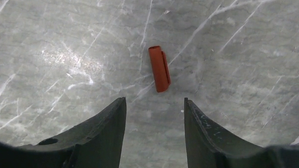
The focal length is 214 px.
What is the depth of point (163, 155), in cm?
23.6
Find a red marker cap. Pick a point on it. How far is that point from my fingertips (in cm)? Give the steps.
Where the fingertips would meet: at (155, 102), depth ≈ 14.9 cm
Red marker cap: at (159, 68), depth ≈ 19.4 cm
Ahead = object depth − fingertip depth = 19.4 − 14.9 = 4.5 cm
Right of the fingertips ≈ 0.1 cm
Down from the fingertips ≈ -2.5 cm
Total distance = √(ahead² + right² + down²) = √(4.5² + 0.1² + (-2.5)²) = 5.1 cm
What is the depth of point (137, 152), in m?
0.230
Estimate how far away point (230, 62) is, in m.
0.207
